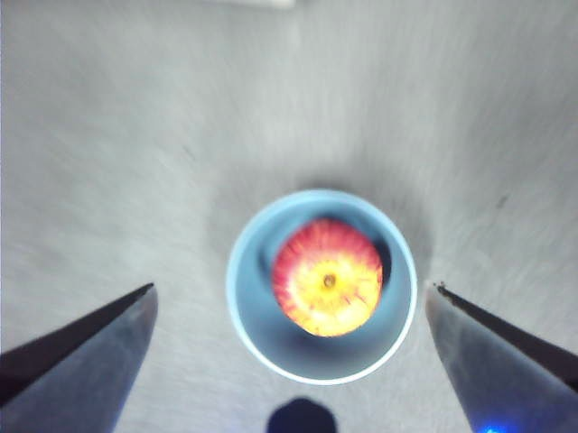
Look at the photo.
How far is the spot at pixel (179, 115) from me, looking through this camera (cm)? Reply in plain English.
Depth: 36.9cm.
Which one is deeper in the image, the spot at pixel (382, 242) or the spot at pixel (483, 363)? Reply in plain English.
The spot at pixel (382, 242), I'd say.
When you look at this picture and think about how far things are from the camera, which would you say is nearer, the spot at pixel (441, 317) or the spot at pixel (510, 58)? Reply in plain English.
The spot at pixel (441, 317) is nearer the lens.
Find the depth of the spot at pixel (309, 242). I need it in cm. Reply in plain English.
About 28.0cm from the camera.
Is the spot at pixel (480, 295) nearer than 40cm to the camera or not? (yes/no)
Yes
